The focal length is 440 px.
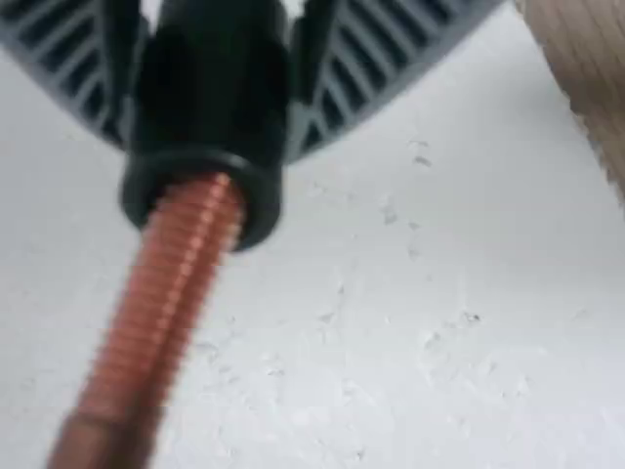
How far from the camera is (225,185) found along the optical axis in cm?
5.5

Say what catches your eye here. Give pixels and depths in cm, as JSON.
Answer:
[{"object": "black sleeve", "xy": [206, 98], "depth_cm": 5.7}]

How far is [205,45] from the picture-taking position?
6.1 cm

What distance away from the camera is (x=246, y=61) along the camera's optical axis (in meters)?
0.06

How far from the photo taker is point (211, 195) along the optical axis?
2.13 inches

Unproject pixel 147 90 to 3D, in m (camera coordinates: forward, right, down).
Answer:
(0.059, -0.021, -0.018)

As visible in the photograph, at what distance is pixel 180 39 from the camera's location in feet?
0.20

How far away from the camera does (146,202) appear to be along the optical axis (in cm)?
5.8

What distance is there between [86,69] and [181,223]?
2.5 centimetres

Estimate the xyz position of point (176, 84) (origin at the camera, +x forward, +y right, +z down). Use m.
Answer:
(0.058, -0.017, -0.019)

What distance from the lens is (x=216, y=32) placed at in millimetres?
62

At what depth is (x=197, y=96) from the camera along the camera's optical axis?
57 millimetres
